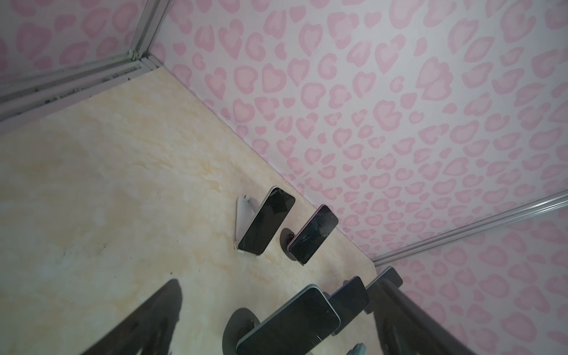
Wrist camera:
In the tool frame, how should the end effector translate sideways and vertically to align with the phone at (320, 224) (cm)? 12 to the right, 24 down
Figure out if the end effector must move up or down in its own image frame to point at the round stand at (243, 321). down
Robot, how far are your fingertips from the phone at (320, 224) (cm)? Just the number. 44
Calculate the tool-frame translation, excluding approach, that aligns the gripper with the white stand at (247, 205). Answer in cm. 7 to the left, 19 down
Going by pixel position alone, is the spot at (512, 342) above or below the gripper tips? below
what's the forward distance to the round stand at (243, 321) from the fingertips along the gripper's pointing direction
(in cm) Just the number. 15
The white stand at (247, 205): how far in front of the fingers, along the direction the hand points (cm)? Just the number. 36
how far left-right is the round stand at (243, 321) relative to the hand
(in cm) 6 to the left
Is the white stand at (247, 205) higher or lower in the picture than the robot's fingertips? higher
